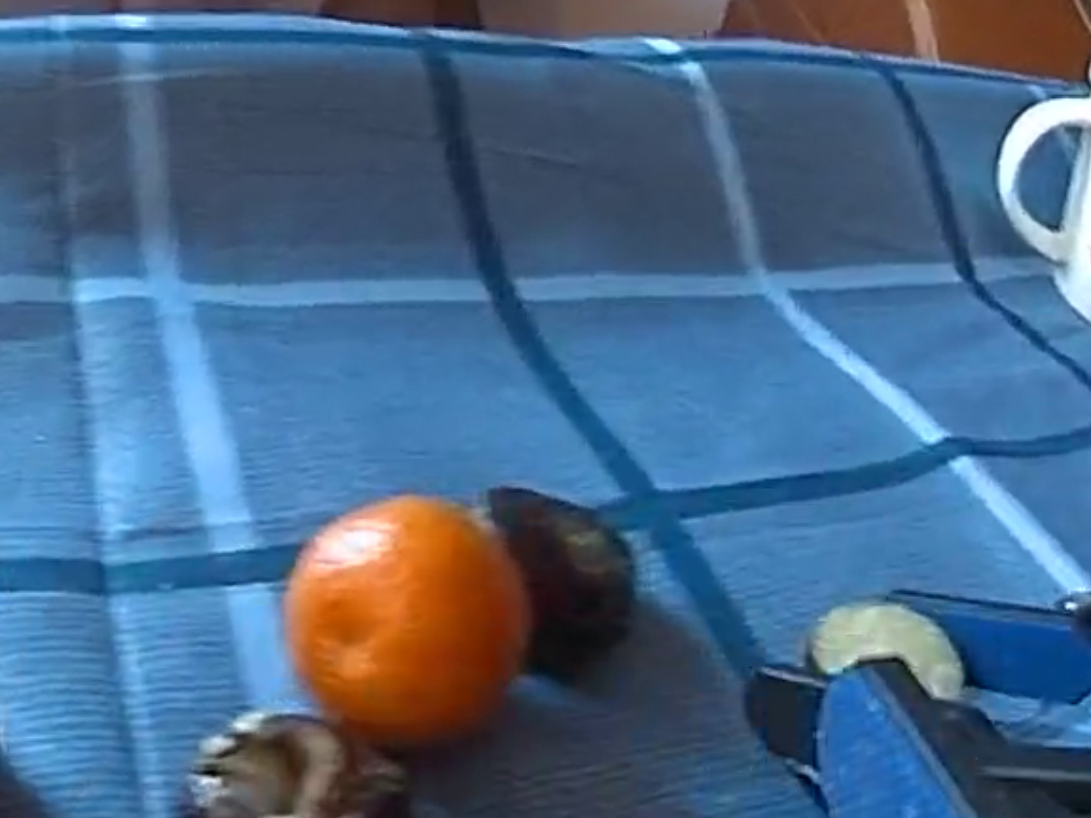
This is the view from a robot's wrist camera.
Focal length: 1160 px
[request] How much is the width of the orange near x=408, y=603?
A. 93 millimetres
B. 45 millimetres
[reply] B
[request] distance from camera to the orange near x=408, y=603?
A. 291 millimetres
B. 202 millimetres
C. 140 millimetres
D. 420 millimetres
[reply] B
